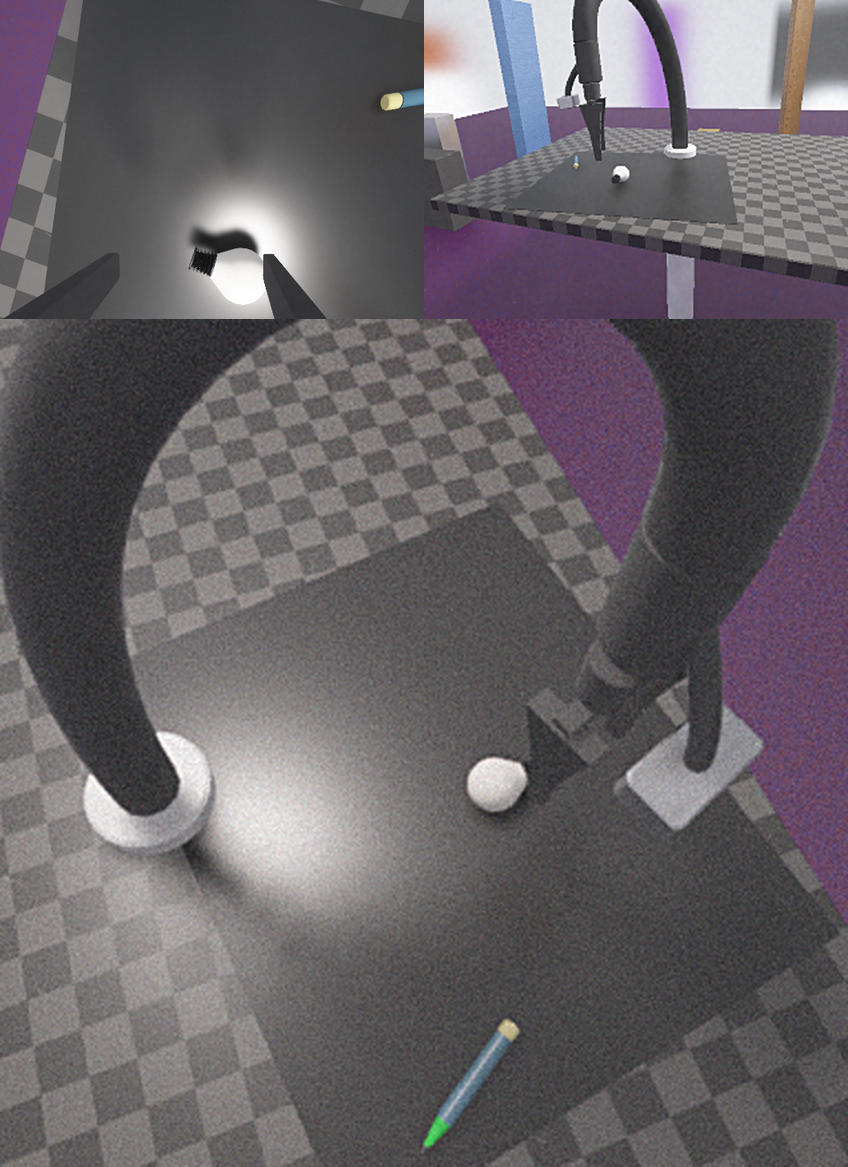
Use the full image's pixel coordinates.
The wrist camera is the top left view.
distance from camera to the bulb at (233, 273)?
It's 15.1 centimeters away.
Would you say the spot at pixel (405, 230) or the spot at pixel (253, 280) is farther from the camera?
the spot at pixel (405, 230)
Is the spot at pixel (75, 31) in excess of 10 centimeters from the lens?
yes
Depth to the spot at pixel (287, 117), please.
Roughly 17.5 centimeters from the viewpoint.
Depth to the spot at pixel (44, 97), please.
Estimated at 18.8 centimeters.
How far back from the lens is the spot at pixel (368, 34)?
About 16.8 centimeters.
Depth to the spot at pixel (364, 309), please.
I'd say 18.1 centimeters.
